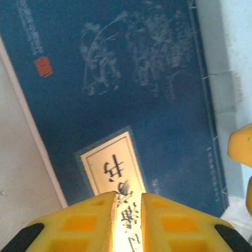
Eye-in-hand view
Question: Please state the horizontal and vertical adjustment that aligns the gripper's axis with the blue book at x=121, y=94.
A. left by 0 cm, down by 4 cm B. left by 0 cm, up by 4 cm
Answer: B.

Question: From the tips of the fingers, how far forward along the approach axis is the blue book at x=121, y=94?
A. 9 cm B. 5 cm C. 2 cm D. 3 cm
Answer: D.

